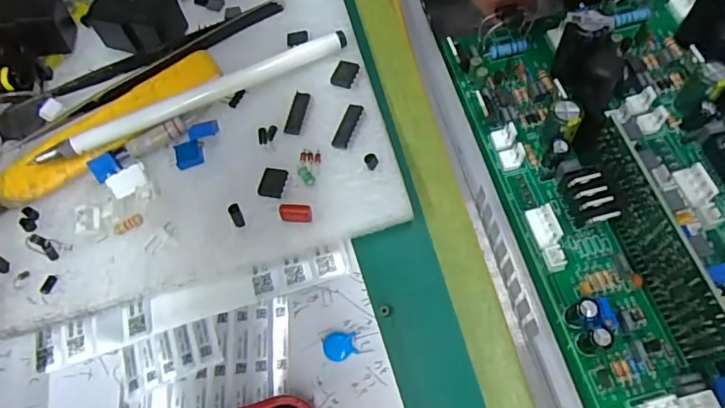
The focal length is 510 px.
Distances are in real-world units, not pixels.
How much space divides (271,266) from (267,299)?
0.47 inches

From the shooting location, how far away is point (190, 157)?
0.201 metres

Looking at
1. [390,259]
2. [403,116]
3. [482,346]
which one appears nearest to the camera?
[482,346]

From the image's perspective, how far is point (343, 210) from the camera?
0.600 feet

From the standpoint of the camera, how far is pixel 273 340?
17.9cm

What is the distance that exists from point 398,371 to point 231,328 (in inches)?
2.39

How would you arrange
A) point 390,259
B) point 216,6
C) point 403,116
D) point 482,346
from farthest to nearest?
point 216,6 > point 403,116 > point 390,259 > point 482,346

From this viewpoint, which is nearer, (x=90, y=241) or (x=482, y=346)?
(x=482, y=346)

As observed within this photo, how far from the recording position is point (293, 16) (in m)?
0.231

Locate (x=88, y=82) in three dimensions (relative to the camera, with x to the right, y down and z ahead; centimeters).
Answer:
(-11.8, -5.2, 22.1)

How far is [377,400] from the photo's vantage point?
6.61 inches

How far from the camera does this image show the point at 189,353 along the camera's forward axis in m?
0.178

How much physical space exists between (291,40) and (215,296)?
0.114 meters

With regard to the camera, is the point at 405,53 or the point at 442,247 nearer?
the point at 442,247

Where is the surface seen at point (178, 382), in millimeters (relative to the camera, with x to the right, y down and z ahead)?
(-63, 61, 174)

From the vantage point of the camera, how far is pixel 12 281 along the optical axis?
0.615ft

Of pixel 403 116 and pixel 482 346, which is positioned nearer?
pixel 482 346

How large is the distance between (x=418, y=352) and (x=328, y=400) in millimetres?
34

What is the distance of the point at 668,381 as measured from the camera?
17.1cm

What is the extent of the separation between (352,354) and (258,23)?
15.1 centimetres

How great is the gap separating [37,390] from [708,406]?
22.7cm

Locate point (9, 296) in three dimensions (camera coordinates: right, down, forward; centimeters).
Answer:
(-12.7, 3.3, 18.5)

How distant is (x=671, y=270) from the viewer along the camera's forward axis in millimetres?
168
